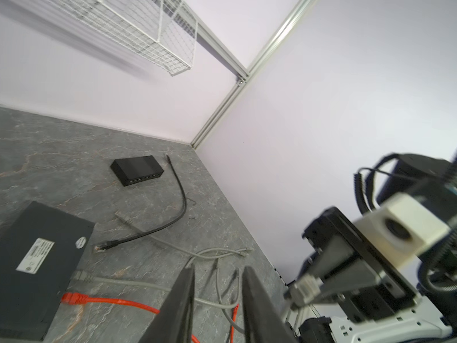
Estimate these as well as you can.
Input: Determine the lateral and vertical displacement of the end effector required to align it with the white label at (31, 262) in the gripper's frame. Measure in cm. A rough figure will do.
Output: The sideways and vertical offset from the gripper's axis to the white label at (31, 262) is 25 centimetres to the left and 14 centimetres down.
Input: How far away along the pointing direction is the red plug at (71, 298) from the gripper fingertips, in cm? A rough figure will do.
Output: Something like 11 centimetres.
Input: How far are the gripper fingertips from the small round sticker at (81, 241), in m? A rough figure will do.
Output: The fingertips are 0.33 metres from the small round sticker at (81, 241).
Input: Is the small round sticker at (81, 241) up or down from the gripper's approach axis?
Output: In gripper coordinates, pointing straight at the small round sticker at (81, 241) requires the gripper to move down.
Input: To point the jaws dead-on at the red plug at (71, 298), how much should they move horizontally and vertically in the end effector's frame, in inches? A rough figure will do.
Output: In the end effector's frame, pointing the fingers straight at the red plug at (71, 298) calls for a shift of 8 inches to the left and 8 inches down.
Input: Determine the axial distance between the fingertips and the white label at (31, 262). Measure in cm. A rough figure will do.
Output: 13 centimetres in the pointing direction.
